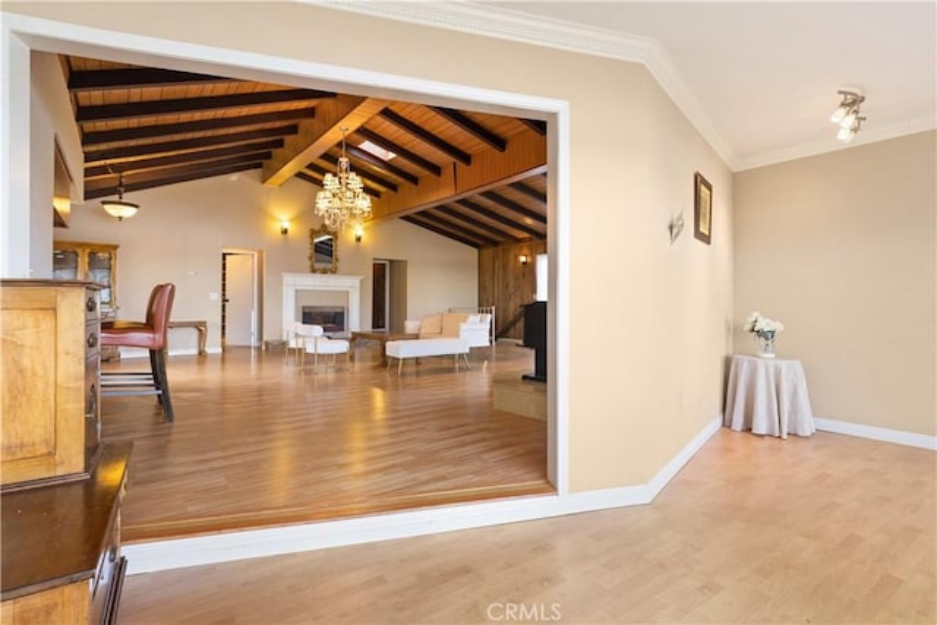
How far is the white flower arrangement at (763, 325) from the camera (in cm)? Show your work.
Opposite edges: (746, 317), (780, 333)
Actual span ≈ 32.9 cm
Apparent span = √((780 - 746)² + (333 - 317)²) = 38 px
Focal length ≈ 460 px
Depth = focal length × actual span / apparent span = 460 × 32.9 / 38 = 398.3 cm
